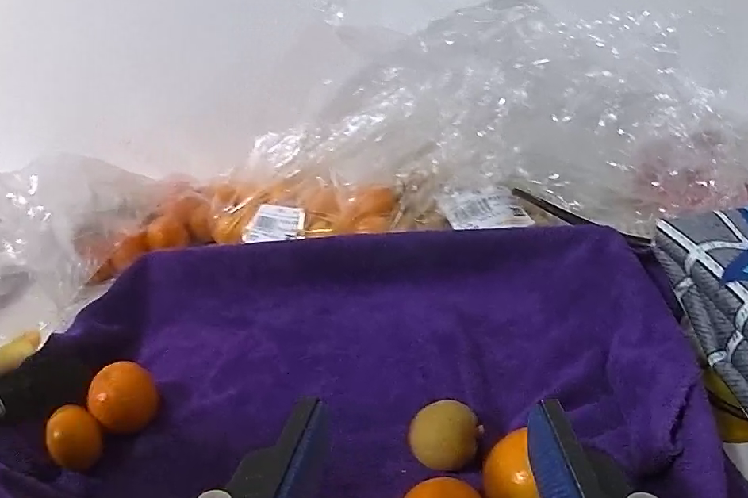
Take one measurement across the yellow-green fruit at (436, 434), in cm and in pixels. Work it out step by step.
Real size ~ 2.7 cm
Endpoints: (409, 430), (478, 442)
Size in pixels = sqrt((478 - 409)**2 + (442 - 430)**2) = 70 px
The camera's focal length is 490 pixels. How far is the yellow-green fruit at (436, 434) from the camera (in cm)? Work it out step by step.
Distance = focal length * real size / size in pixels = 490 * 2.7 / 70 = 18.9 cm
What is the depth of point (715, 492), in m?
0.126
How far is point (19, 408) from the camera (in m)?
0.190
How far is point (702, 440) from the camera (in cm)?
14.2
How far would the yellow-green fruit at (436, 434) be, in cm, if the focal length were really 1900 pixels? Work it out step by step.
Distance = focal length * real size / size in pixels = 1900 * 2.7 / 70 = 73.3 cm
